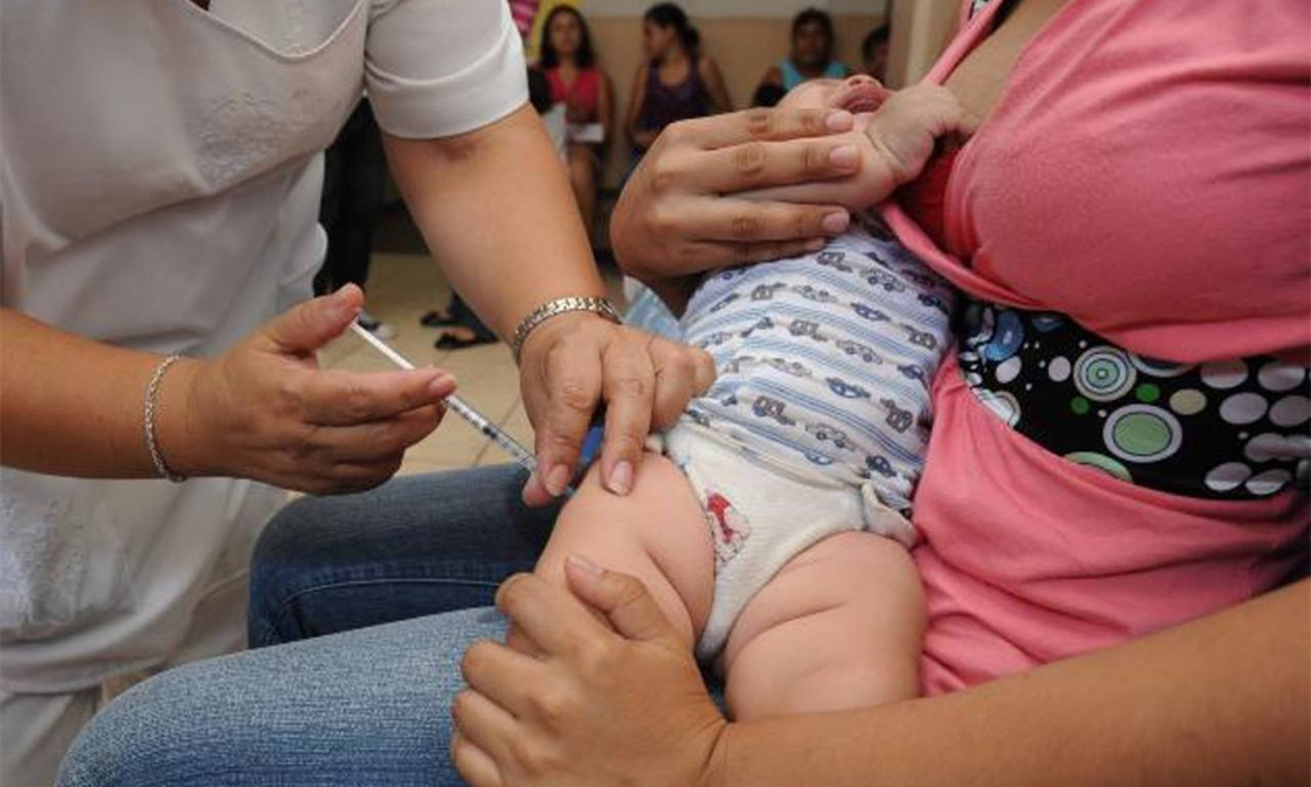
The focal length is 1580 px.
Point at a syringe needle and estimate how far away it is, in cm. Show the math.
Location: (459, 405)
Edge pixels: (352, 323), (536, 467)
Span in pixels = √((536 - 352)² + (467 - 323)²) = 234 px
Actual span ≈ 14.3 cm
Depth = focal length × actual span / span in pixels = 1580 × 14.3 / 234 = 96.6 cm
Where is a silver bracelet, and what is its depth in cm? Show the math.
Location: (151, 421)
Edge pixels: (160, 361), (160, 476)
Span in pixels = 476 - 361 = 115 px
Actual span ≈ 6.4 cm
Depth = focal length × actual span / span in pixels = 1580 × 6.4 / 115 = 87.9 cm
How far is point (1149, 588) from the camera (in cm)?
75.6
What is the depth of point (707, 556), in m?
0.803
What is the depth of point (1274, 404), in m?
0.733
